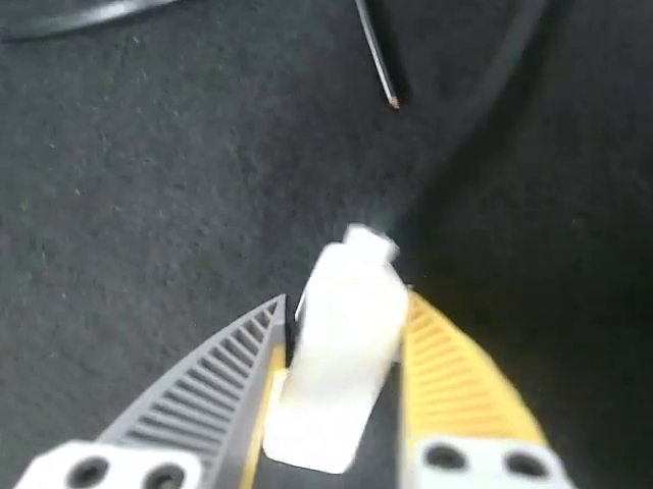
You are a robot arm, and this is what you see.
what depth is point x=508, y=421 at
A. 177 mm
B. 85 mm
B.
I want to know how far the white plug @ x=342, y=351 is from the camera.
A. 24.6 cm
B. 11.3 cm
B.
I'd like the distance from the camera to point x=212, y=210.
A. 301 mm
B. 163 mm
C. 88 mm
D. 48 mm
B.
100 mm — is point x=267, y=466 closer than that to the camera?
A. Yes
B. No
B.
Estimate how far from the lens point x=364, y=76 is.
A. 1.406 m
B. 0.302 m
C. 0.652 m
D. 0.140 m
D.
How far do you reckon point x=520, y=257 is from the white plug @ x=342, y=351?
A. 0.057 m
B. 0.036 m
A.
